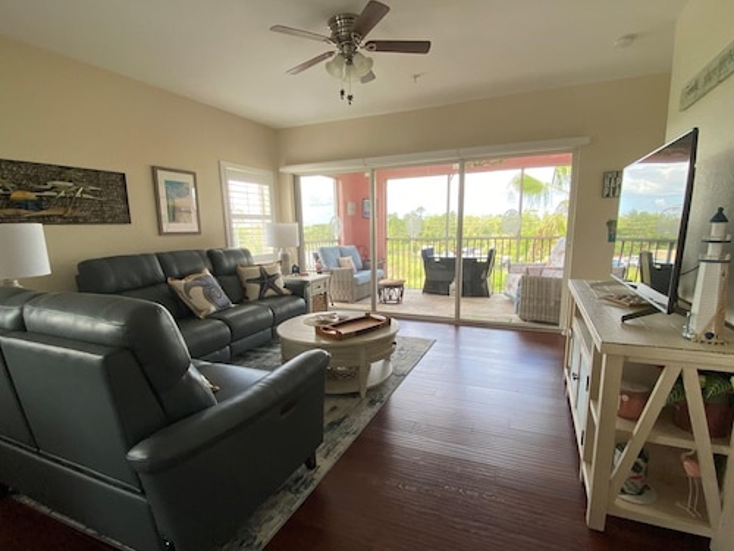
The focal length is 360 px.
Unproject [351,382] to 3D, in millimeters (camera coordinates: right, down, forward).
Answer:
(-118, 807, 2634)

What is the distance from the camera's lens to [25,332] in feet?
3.97

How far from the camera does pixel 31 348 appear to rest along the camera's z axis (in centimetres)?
113

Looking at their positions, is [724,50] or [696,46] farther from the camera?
[696,46]

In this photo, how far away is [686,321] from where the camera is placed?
1.46m

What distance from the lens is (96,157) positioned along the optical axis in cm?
305

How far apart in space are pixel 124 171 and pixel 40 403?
2.69 meters

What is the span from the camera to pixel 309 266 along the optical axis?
6.65m

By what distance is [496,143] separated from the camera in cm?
408

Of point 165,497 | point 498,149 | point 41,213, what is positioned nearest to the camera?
point 165,497

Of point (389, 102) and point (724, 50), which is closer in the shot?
point (724, 50)

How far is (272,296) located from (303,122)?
251 cm

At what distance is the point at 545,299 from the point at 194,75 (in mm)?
4246

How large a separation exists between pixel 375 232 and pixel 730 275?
12.3 ft

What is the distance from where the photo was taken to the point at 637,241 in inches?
74.6

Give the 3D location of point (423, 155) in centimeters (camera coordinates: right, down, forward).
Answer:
(67, -141, 436)

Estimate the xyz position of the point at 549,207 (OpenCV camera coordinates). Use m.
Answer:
(2.55, -0.92, 5.10)

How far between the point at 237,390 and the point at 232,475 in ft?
1.61

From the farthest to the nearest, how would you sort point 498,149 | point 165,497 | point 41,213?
point 498,149 > point 41,213 > point 165,497

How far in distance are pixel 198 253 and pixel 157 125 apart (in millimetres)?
1272

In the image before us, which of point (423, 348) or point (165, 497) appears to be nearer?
point (165, 497)

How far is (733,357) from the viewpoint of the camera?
1.18 m

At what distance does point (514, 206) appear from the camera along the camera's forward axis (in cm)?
524
